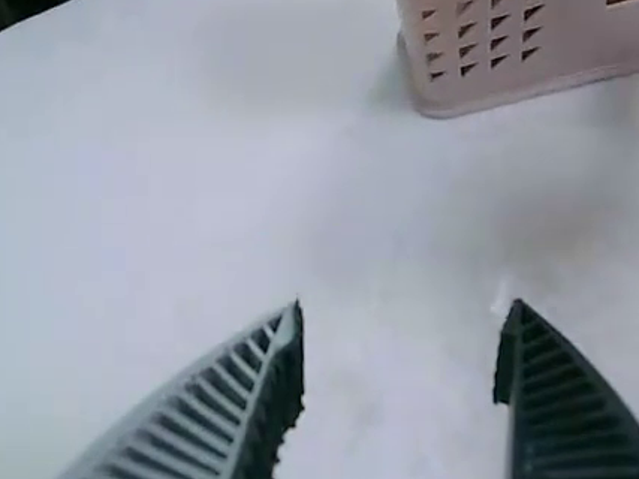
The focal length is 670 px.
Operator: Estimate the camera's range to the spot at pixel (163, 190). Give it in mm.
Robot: approx. 389 mm
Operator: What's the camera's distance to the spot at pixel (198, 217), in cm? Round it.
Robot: approx. 38 cm
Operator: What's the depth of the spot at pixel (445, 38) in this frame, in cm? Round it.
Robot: approx. 31 cm
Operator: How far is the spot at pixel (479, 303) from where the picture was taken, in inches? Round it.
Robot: approx. 13 in
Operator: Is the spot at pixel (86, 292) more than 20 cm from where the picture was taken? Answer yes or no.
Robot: yes
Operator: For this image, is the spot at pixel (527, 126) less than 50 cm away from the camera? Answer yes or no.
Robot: yes
